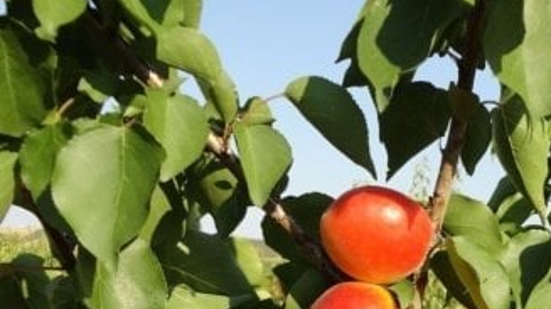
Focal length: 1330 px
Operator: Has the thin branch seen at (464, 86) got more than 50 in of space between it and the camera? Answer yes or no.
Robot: no
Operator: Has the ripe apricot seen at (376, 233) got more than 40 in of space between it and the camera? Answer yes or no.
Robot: no
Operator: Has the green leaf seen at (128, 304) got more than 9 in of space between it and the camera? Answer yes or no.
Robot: yes
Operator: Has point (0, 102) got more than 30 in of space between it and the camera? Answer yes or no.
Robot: no
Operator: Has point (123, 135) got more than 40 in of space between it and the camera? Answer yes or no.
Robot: no
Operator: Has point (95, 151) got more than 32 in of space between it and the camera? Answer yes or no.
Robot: no
